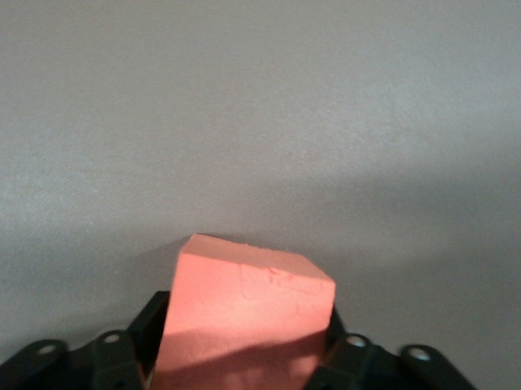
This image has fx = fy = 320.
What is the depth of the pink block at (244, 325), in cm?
11.9
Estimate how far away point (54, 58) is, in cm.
15.3
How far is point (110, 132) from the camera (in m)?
0.16
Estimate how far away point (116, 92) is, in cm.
15.7
